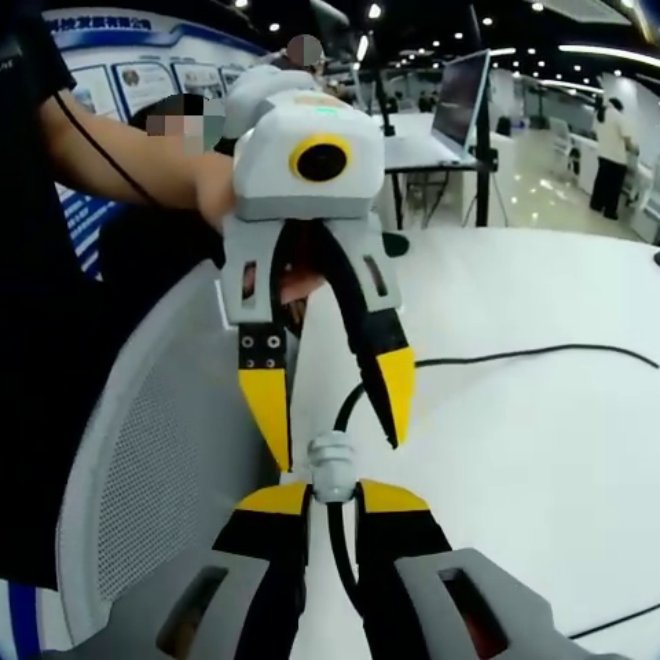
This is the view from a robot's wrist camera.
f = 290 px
Is the gland at (332, 464) small enough across to fit a 8 mm opening?
Answer:
Nope
